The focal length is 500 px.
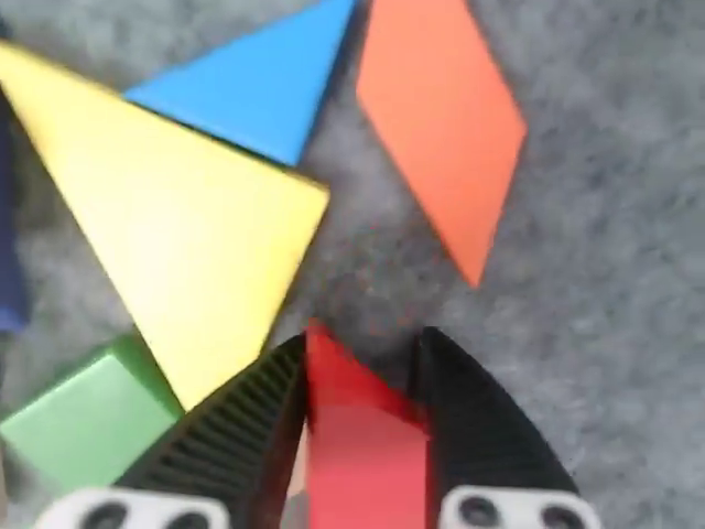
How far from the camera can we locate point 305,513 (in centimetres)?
13.6

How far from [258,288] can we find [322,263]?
0.016 m

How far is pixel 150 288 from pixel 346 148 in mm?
52

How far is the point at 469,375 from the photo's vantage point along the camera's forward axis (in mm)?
106

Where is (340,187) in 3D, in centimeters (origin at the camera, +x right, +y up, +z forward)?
(-0.5, 1.7, 11.0)

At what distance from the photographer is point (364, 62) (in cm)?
9.6

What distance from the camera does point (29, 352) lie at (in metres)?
0.119

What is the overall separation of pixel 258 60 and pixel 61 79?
3.7 centimetres

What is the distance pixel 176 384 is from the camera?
0.115m

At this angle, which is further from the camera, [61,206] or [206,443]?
[61,206]

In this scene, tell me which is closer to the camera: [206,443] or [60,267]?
[206,443]

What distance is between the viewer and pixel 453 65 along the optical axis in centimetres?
9.7

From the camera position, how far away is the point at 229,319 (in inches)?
4.35

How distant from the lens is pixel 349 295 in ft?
0.386

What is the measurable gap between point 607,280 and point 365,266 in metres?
0.058

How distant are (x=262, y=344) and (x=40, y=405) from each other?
0.054 metres

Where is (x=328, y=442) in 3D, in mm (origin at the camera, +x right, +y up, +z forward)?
(-7, -36, 101)

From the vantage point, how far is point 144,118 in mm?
97

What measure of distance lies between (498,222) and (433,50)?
0.132 ft

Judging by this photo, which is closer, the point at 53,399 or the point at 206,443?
the point at 206,443

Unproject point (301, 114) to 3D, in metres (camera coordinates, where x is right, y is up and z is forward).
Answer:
(-0.012, 0.030, 0.099)
